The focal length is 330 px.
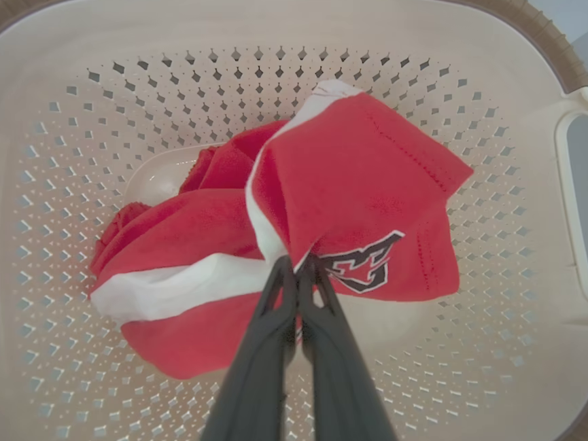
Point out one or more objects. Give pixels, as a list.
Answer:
- printed emblem [364,265]
- red garment [349,193]

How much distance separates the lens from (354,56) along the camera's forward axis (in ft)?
0.664

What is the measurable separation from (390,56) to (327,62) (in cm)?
4.0

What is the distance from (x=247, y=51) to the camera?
205mm

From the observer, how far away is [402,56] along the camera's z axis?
190 mm

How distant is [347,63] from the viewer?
209mm

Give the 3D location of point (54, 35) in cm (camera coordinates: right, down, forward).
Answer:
(-12.6, -9.7, 17.6)

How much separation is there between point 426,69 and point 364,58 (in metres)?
0.038

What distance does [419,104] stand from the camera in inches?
7.94

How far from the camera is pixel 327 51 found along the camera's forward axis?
8.04 inches

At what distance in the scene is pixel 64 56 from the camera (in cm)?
19.1

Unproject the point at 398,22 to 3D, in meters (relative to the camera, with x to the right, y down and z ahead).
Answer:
(0.056, -0.107, 0.176)

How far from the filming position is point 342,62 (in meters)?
0.210

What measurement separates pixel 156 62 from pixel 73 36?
4.3 centimetres
